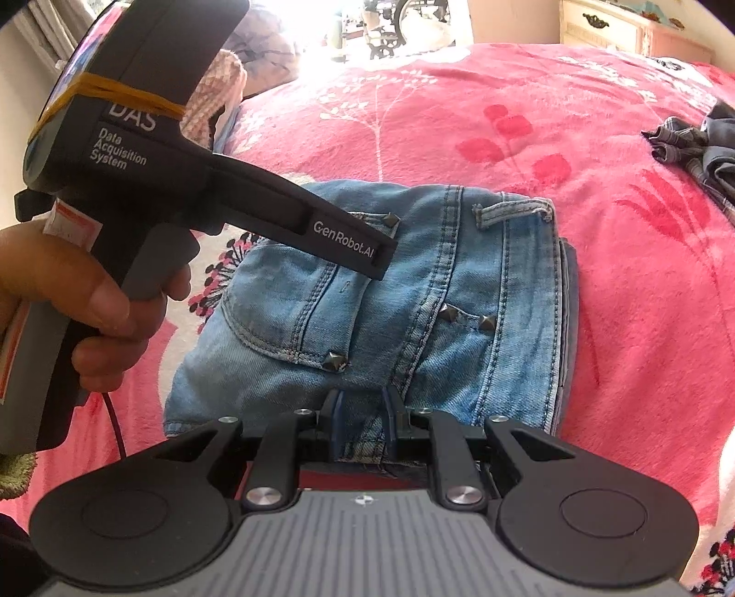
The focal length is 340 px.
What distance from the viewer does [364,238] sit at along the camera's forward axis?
114 mm

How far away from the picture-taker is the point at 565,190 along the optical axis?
0.804 feet

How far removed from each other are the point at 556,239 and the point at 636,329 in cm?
8.1

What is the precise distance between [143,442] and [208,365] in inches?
4.89

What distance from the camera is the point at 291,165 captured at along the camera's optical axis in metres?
0.351

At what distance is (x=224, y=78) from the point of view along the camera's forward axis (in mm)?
362

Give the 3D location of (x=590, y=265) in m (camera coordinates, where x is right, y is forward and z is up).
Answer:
(0.159, 0.201, 0.035)

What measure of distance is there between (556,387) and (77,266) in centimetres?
18.8

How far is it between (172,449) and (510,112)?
1.409ft

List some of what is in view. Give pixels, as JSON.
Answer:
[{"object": "yellow rubber band", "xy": [115, 93]}]

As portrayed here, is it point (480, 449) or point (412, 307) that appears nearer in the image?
point (480, 449)

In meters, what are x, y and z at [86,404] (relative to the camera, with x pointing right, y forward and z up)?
(-0.297, 0.268, -0.096)

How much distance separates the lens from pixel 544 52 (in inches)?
15.81

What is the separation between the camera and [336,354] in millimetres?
168

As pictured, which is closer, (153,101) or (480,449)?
(153,101)

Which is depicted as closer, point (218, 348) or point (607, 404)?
point (607, 404)

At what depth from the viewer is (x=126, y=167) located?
0.213 ft

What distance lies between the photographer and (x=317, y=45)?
1.830 m
